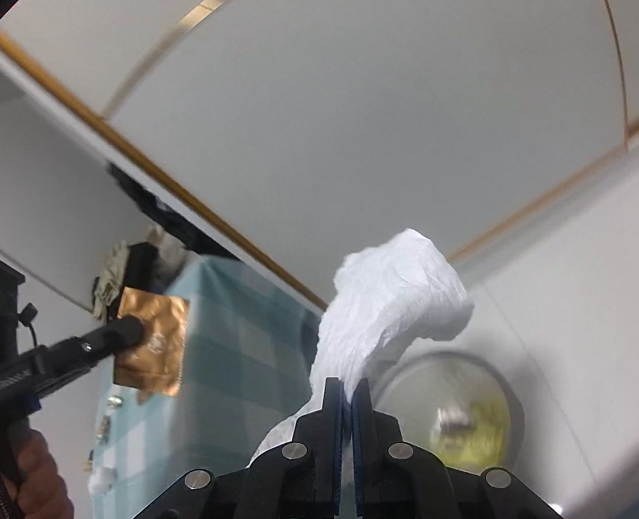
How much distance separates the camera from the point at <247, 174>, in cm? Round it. 38 centimeters
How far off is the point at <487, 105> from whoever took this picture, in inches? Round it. 14 inches
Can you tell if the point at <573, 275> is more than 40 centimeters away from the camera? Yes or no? yes
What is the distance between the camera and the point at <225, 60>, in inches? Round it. 11 inches
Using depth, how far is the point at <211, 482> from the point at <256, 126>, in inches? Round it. 14 inches
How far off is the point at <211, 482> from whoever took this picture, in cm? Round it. 6 centimeters
